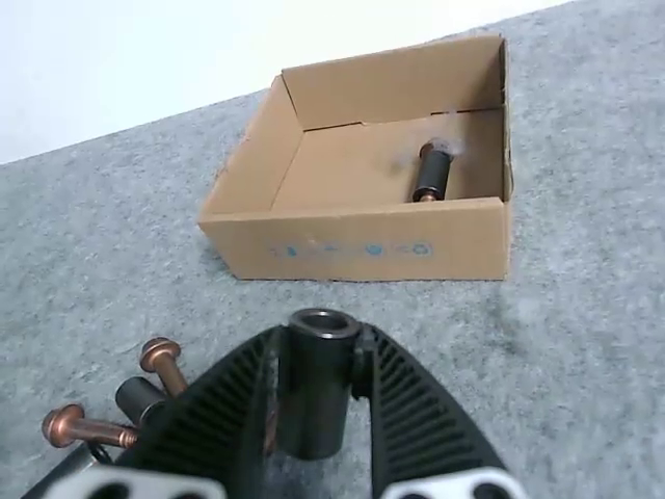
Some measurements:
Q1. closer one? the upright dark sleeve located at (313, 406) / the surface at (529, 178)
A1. The upright dark sleeve located at (313, 406) is nearer.

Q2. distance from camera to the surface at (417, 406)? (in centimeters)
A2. The surface at (417, 406) sits about 9.6 centimeters away.

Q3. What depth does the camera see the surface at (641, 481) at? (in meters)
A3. It's 0.159 meters away.

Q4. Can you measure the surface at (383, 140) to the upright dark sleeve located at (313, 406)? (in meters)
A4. Best guess: 0.246 meters.

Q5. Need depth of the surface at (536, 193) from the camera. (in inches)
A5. Around 10.3 inches.

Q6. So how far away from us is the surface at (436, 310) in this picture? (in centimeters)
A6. Approximately 22.8 centimeters.

